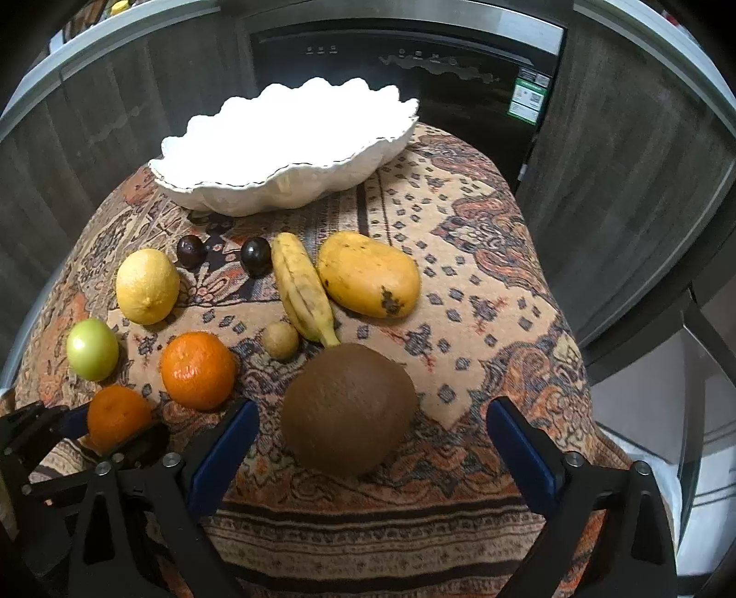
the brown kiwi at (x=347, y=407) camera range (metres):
0.108
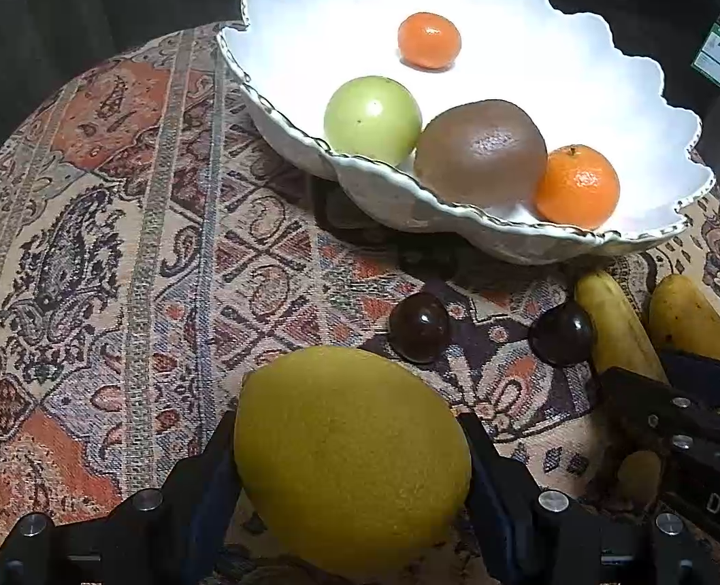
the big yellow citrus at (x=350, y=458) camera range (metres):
0.077
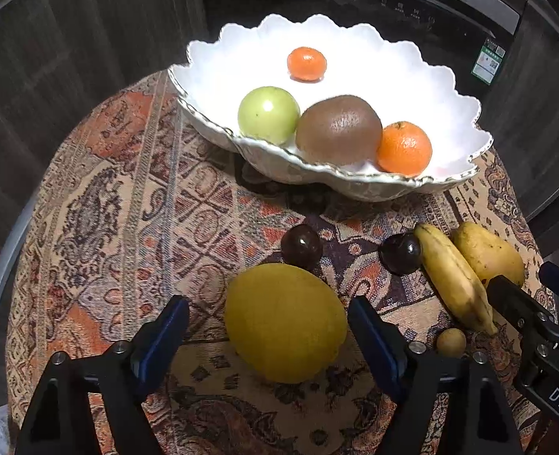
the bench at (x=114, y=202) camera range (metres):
0.172
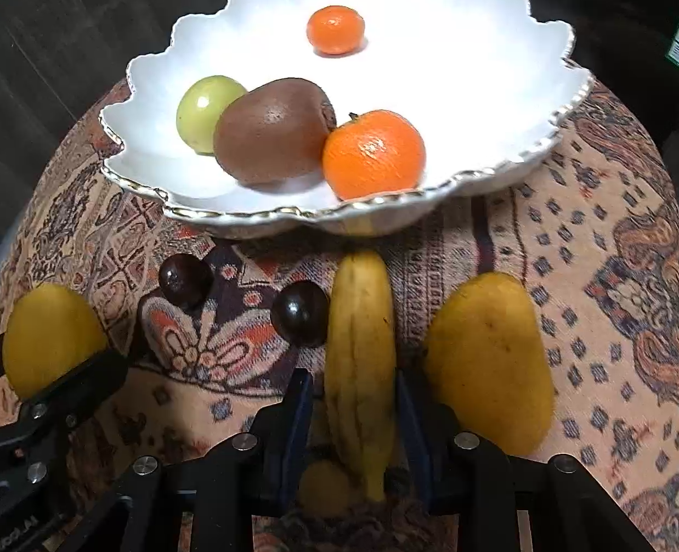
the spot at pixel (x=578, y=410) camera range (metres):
0.115
